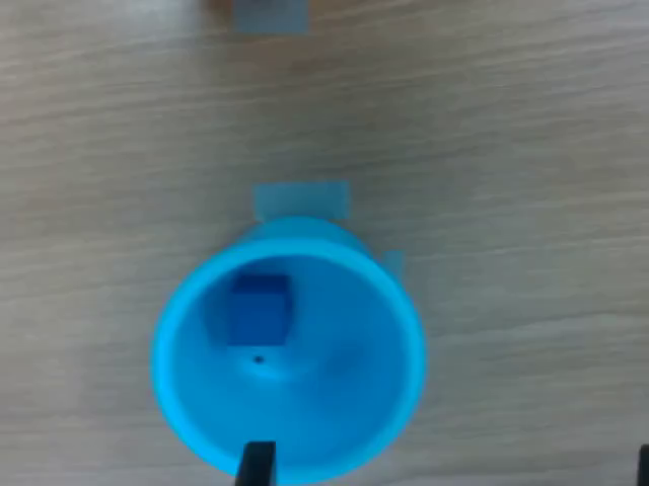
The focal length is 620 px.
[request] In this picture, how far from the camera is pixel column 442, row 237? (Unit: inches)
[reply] Around 11.5 inches
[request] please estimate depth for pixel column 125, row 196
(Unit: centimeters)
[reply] Around 28.5 centimeters
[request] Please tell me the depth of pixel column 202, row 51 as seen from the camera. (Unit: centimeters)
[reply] Around 26.8 centimeters
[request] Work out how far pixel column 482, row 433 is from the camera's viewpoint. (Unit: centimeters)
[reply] Around 32.0 centimeters
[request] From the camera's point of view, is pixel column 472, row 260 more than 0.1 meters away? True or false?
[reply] True
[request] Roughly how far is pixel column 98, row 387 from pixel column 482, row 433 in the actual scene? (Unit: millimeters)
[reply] Around 195 millimeters
